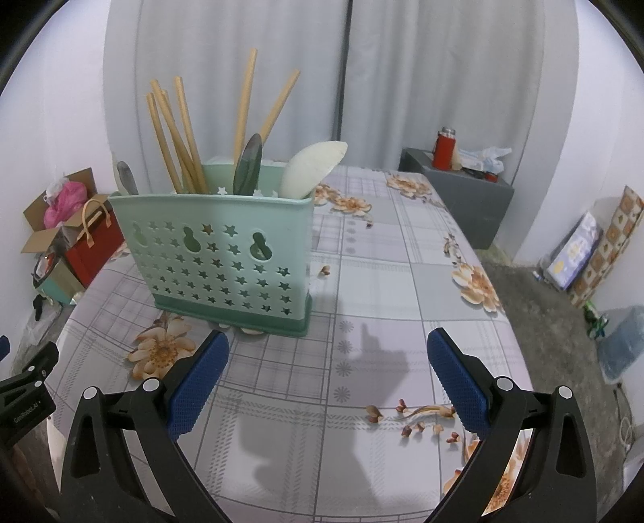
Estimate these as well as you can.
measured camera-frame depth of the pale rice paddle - 0.136m
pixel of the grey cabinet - (467, 197)
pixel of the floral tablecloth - (382, 281)
